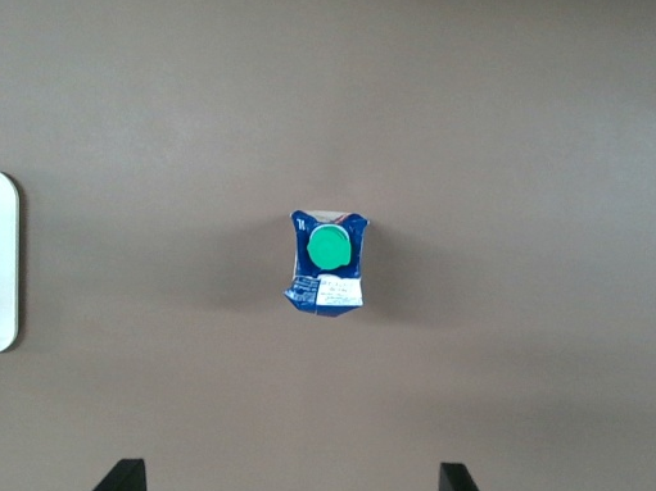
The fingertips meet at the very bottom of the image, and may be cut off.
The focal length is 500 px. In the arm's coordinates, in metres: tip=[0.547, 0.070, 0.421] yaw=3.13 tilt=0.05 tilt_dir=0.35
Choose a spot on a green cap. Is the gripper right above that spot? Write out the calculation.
Green cap: at (329, 246)
Going straight down, the gripper lands at: (336, 296)
Error right in the image ~ 0.001 m
Error up in the image ~ 0.066 m
Image right, in the arm's axes = (cos(yaw), sin(yaw)) = (cos(3.13), sin(3.13)) = (-1.000, 0.012)
Image up, in the arm's axes = (-sin(yaw), cos(yaw)) = (-0.012, -1.000)
Move = error right * image right + error up * image up = 0.001 * (-1.000, 0.012) + 0.066 * (-0.012, -1.000) = (-0.002, -0.066) m
Goal = tip + move = (0.547, 0.070) + (-0.002, -0.066) = (0.545, 0.004) m
Distance to move = sqrt((-0.002)**2 + (-0.066)**2) = 0.066 m
Lined up (within 0.02 m)? 0.066 >= 0.02, so no
